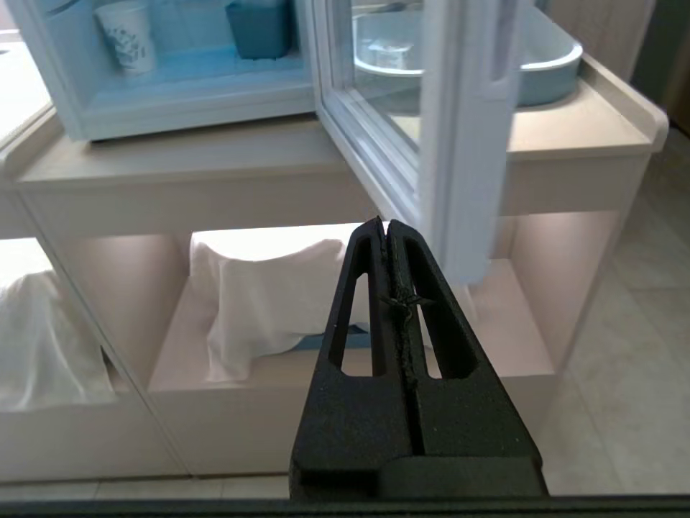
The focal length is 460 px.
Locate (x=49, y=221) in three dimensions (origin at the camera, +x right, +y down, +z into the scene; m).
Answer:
(-0.413, -0.052, 0.646)

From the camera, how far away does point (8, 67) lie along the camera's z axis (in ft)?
3.175

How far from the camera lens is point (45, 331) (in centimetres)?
90.5

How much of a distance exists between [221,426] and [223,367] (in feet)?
0.544

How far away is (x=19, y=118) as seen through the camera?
752 mm

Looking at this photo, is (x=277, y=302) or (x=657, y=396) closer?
(x=277, y=302)

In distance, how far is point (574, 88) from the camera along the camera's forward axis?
0.692 meters

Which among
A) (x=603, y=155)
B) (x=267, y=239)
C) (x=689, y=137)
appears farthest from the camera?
(x=689, y=137)

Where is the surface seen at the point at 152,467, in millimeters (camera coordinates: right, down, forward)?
(-476, 513, 1142)

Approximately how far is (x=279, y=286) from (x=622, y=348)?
3.664ft

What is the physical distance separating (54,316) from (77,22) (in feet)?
1.796

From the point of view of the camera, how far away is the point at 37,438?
1.036 meters

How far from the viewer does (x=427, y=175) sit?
1.061 feet

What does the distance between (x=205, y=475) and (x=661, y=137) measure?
1.184 meters

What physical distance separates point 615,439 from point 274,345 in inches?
37.09

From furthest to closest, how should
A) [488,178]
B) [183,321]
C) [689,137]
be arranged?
[689,137] > [183,321] > [488,178]

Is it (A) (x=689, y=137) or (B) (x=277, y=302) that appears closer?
(B) (x=277, y=302)

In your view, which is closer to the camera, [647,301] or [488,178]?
[488,178]

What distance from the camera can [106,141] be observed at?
65.8 centimetres

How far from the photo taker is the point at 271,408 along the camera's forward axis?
972 millimetres

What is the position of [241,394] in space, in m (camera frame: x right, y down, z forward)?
(-0.211, 0.274, 0.942)

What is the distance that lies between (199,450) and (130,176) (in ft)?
2.446

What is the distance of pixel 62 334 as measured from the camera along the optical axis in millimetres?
906
